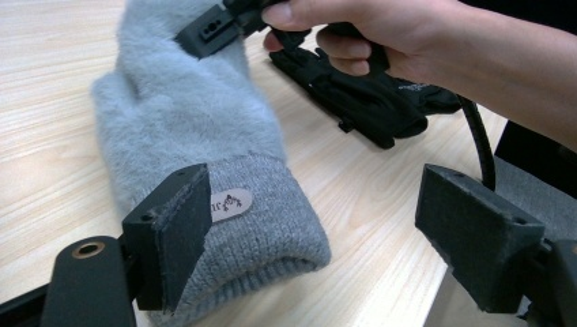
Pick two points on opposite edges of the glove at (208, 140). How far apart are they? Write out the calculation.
Real size ≈ 10.1 cm
Edges: (111, 182), (273, 114)
Size in pixels = √((273 − 111)² + (182 − 114)²) = 176 px
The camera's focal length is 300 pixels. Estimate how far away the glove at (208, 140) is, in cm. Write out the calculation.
Depth = focal length × real size / size in pixels = 300 × 10.1 / 176 = 17.2 cm
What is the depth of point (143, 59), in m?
0.189
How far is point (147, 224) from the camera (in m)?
0.065
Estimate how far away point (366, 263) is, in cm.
19.9
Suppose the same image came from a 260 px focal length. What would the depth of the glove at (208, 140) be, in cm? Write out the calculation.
Depth = focal length × real size / size in pixels = 260 × 10.1 / 176 = 14.9 cm
